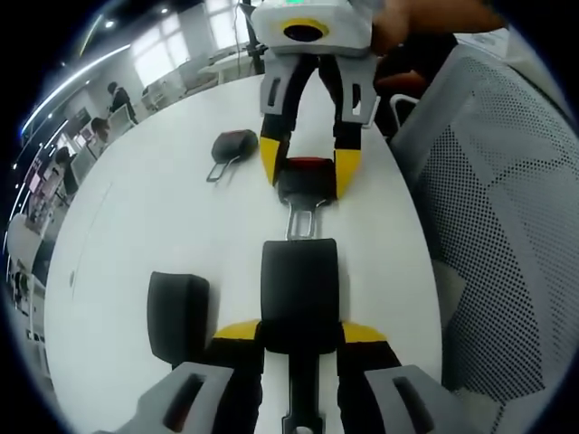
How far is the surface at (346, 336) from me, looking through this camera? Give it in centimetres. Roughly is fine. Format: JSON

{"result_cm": 9}

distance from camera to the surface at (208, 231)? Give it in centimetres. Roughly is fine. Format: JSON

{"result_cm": 17}

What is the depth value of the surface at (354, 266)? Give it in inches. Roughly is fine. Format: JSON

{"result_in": 6}

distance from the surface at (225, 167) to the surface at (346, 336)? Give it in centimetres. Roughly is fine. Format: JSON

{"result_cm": 21}

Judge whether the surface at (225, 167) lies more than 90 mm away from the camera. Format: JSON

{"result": true}

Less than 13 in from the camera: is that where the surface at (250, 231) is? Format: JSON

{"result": true}

